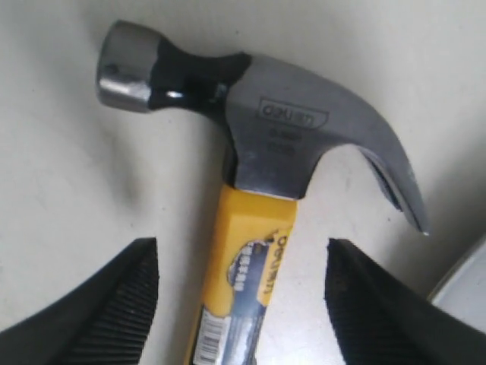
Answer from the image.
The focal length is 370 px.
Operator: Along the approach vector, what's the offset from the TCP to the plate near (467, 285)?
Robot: The plate near (467, 285): 1 in.
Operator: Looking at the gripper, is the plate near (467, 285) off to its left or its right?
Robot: Right, as far as I can tell.
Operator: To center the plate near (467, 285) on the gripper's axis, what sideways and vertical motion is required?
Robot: It's 4 in right and 1 in down.
